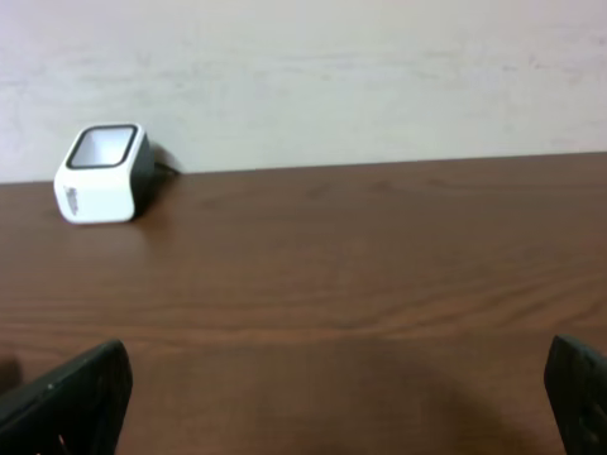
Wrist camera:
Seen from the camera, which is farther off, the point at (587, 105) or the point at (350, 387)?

point at (587, 105)

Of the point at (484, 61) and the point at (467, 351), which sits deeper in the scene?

point at (484, 61)

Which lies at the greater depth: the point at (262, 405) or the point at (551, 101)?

point at (551, 101)

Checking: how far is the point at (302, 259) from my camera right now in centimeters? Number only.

40.4

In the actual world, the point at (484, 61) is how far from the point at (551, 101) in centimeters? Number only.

11.7

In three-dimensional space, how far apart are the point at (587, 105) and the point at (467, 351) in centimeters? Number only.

45.6

